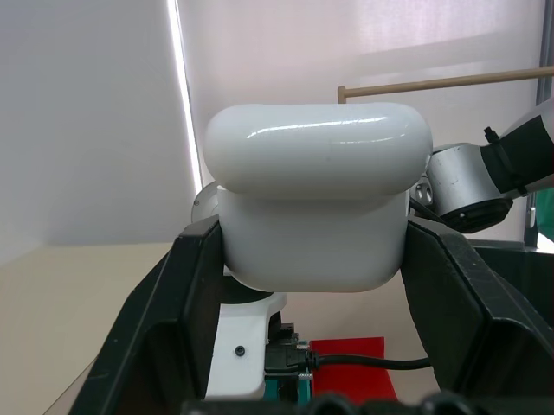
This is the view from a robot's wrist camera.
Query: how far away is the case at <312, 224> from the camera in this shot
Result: about 8.8 cm
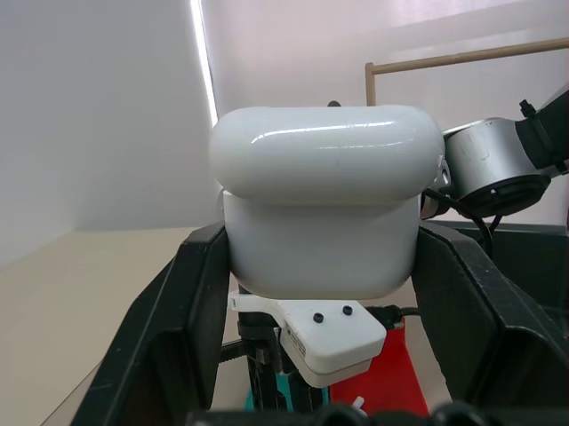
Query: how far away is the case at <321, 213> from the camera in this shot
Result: about 8.5 cm
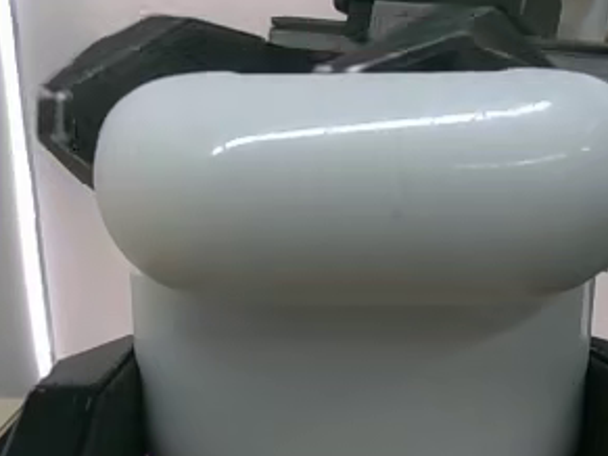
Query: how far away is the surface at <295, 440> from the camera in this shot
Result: about 8.8 cm
